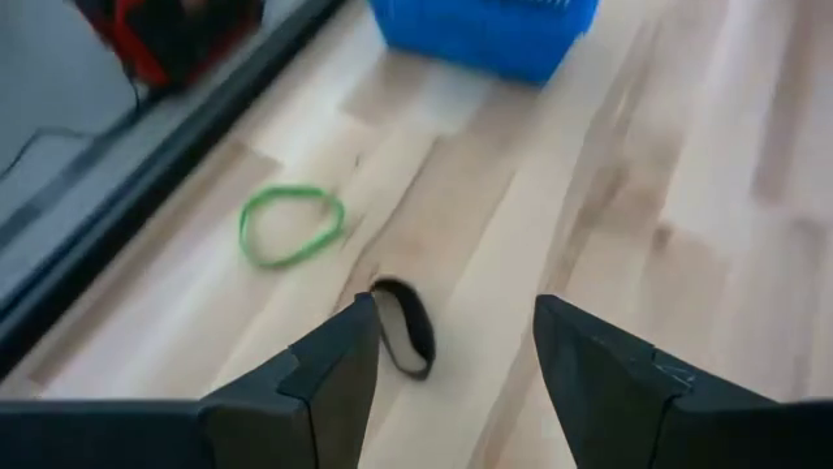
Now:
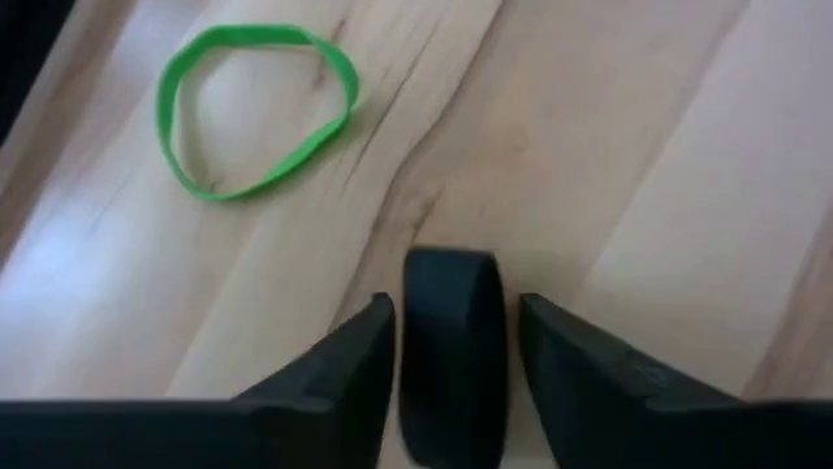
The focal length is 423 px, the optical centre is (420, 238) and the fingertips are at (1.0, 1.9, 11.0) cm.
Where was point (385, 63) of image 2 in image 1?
[358, 205]
